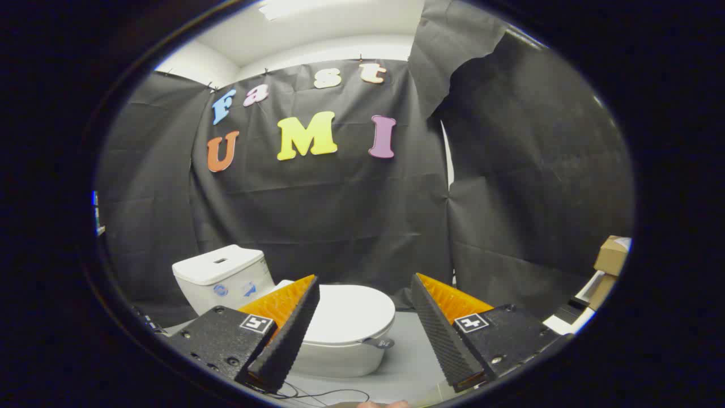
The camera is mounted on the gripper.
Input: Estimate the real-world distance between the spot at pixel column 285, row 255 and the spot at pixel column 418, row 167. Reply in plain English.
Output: roughly 106.1 cm
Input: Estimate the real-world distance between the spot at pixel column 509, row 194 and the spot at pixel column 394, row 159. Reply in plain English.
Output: roughly 71.1 cm
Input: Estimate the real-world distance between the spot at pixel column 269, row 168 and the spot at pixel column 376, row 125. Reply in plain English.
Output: roughly 75.0 cm
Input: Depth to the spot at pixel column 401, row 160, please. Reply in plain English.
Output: 105.9 cm, roughly.
